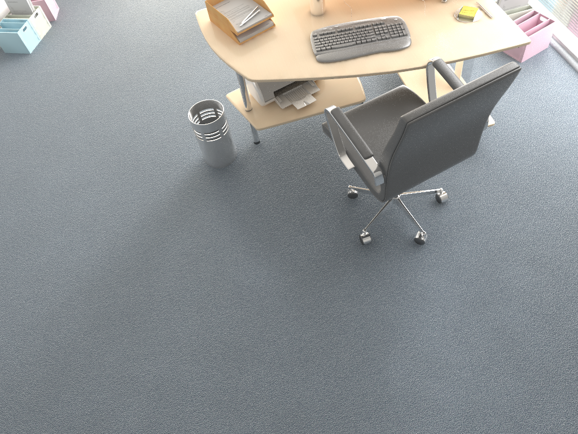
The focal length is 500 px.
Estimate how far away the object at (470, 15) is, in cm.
246.5
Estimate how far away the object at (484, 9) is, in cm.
247.7
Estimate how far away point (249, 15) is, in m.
2.569
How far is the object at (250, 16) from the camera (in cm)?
255.5
